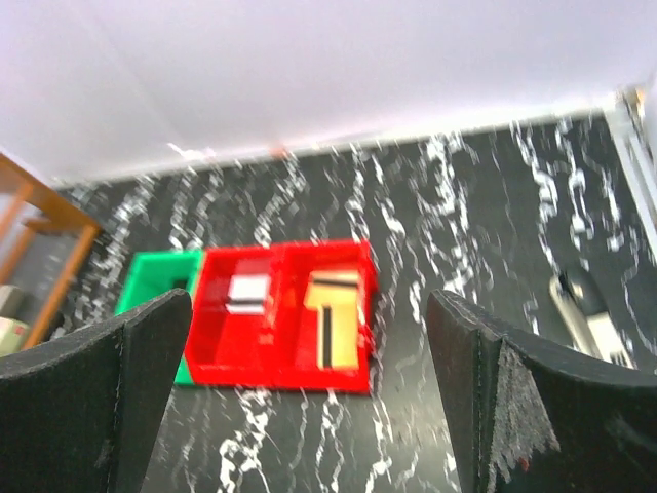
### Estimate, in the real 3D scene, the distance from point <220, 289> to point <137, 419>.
about 0.508 meters

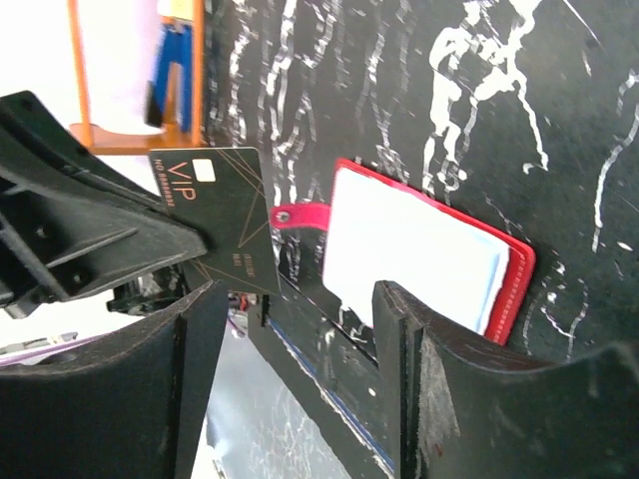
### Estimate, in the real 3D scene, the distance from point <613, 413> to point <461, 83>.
about 0.190 meters

